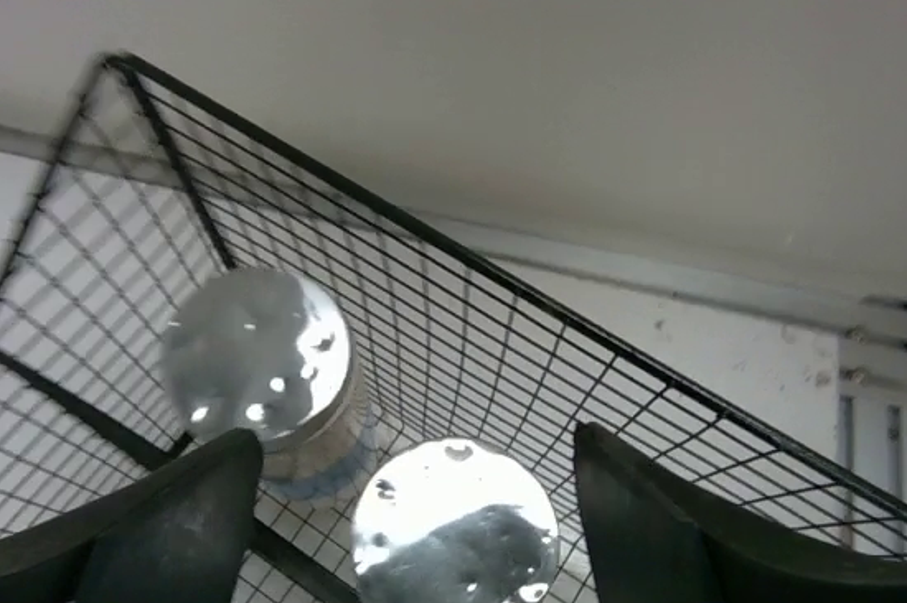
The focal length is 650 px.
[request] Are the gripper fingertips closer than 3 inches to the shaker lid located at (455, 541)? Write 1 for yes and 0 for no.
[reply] 1
